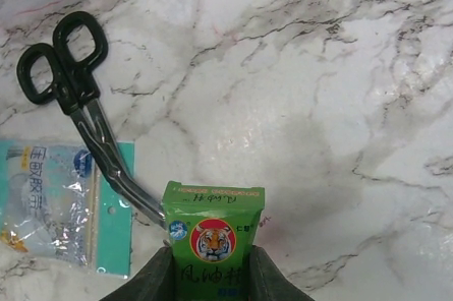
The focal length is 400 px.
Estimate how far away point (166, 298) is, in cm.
10.2
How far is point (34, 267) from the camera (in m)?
0.255
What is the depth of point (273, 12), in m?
0.191
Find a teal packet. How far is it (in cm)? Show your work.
Position in the image: (52, 203)
Endpoints: (55, 257), (64, 144)
Apparent span = sqrt((64 - 55)^2 + (257 - 144)^2) = 113 px
Real span: about 6.6 cm
Distance = focal length * real span / apparent span = 400 * 6.6 / 113 = 23.4 cm
